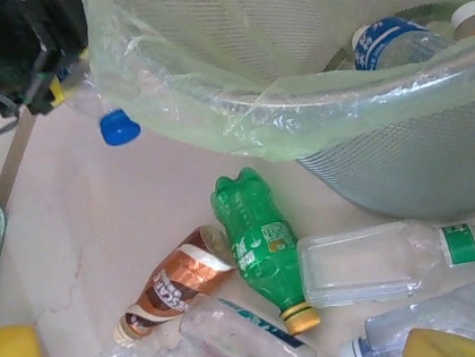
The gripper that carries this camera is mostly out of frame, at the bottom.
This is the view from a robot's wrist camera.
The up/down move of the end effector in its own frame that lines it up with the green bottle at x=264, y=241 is 14.6 cm down.
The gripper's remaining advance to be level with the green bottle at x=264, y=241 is 26.4 cm.
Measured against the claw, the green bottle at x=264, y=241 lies right.
